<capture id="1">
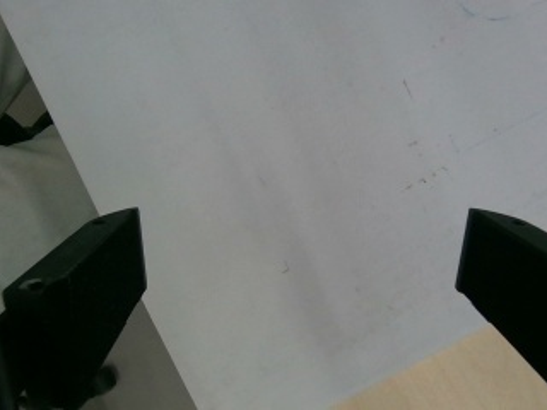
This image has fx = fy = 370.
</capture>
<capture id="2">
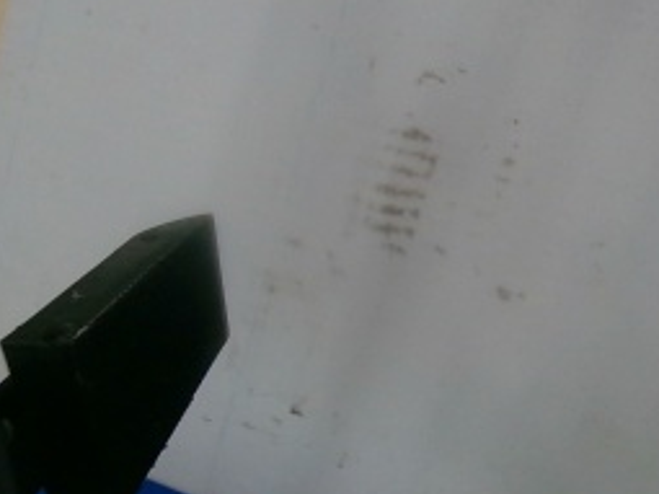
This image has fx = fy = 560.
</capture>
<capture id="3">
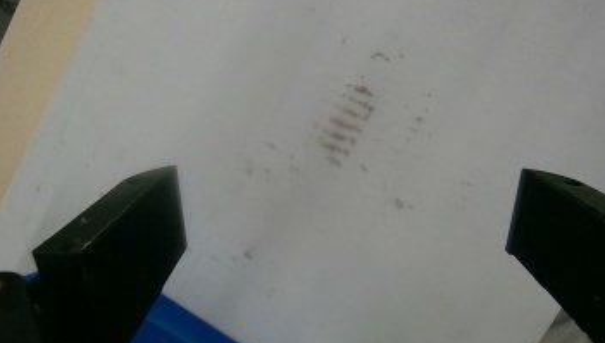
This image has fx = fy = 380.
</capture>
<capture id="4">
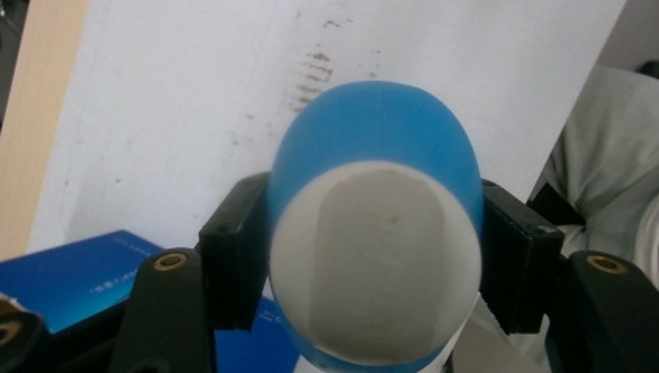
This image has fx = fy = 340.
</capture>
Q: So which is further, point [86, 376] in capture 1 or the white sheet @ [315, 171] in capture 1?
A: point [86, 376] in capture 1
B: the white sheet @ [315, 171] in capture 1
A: B: the white sheet @ [315, 171] in capture 1
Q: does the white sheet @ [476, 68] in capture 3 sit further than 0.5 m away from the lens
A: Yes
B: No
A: B: No
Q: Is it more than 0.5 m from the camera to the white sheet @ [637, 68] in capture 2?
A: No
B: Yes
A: A: No
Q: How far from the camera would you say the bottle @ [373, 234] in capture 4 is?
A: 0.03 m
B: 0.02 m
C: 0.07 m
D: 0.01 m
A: C: 0.07 m
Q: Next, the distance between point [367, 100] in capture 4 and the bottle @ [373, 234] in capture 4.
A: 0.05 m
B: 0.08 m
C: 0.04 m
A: C: 0.04 m
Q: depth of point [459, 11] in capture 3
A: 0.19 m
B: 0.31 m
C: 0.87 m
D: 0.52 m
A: B: 0.31 m
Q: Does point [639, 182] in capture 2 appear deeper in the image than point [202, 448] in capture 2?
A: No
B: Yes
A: A: No
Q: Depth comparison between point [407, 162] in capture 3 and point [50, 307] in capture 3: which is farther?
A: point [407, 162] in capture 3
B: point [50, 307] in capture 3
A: A: point [407, 162] in capture 3
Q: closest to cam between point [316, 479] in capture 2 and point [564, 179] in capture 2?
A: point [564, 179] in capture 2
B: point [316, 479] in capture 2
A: A: point [564, 179] in capture 2
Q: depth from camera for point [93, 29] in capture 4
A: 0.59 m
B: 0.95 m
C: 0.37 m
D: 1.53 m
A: C: 0.37 m
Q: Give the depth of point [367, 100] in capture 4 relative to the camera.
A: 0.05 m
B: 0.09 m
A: B: 0.09 m
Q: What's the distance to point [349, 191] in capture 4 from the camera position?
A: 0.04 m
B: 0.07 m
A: B: 0.07 m
